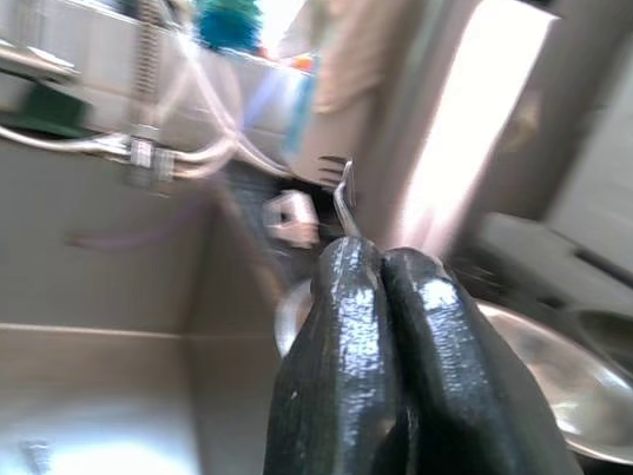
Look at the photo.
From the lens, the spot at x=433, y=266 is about 8 centimetres away.
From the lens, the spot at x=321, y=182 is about 50 centimetres away.
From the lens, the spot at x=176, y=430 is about 47 centimetres away.
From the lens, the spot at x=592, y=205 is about 54 centimetres away.
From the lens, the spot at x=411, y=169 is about 40 centimetres away.
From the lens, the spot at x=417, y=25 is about 41 centimetres away.
